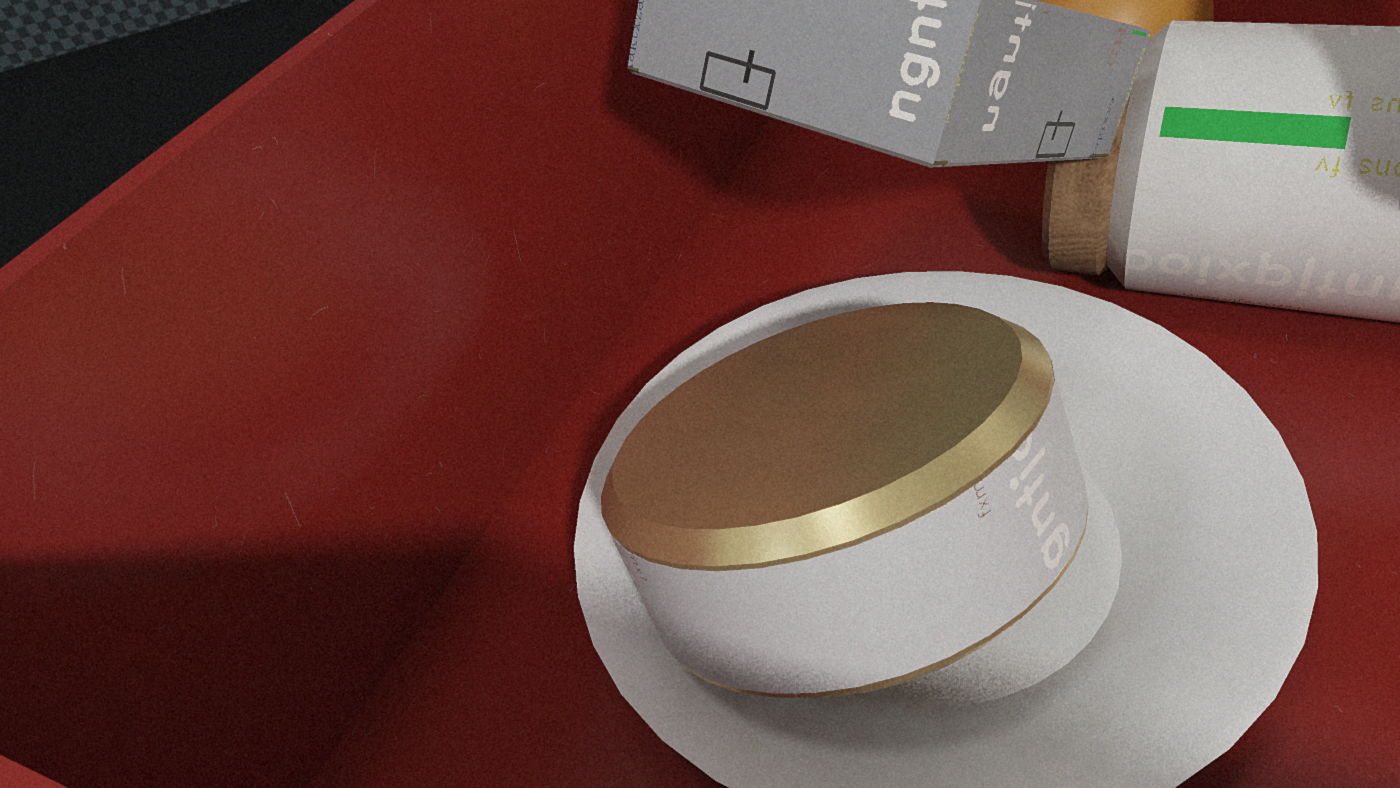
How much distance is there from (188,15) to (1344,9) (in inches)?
111.00

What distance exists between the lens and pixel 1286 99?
8.70 inches

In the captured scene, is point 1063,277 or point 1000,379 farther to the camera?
point 1063,277

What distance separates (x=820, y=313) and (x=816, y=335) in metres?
0.046

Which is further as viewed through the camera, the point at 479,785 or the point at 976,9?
the point at 479,785

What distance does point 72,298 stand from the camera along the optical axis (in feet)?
0.493

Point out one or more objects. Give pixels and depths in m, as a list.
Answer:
- jar [1246, 172]: 0.224 m

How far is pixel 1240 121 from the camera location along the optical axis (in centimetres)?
22.4

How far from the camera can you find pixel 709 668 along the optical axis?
0.587 feet

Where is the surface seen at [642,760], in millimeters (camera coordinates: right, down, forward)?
(-11, 71, 204)

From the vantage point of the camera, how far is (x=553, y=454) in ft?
0.880

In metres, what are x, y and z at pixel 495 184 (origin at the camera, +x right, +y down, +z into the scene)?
(-0.045, -0.046, 0.234)

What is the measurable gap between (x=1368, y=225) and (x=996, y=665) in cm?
12.0

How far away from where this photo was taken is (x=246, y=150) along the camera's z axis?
0.173m

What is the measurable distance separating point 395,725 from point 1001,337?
0.473 ft

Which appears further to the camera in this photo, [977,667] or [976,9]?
[977,667]

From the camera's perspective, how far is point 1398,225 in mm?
215

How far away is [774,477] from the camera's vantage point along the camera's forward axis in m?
0.172
